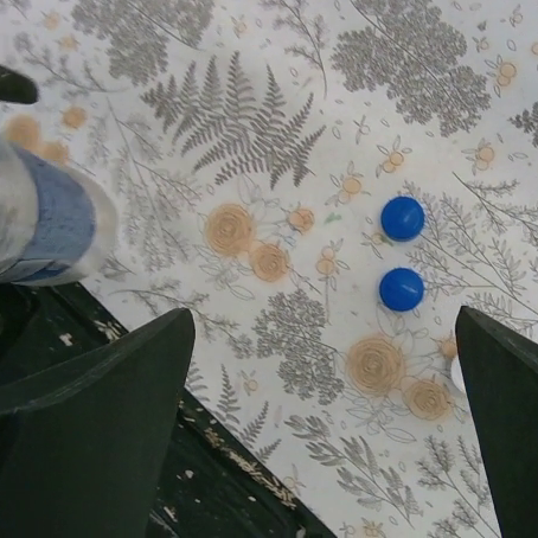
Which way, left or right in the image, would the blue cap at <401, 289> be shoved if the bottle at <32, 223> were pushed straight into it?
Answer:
right
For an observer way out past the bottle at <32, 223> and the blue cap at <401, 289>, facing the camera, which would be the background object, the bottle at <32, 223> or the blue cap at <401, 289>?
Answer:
the bottle
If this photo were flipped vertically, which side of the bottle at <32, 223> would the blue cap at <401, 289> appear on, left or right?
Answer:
right
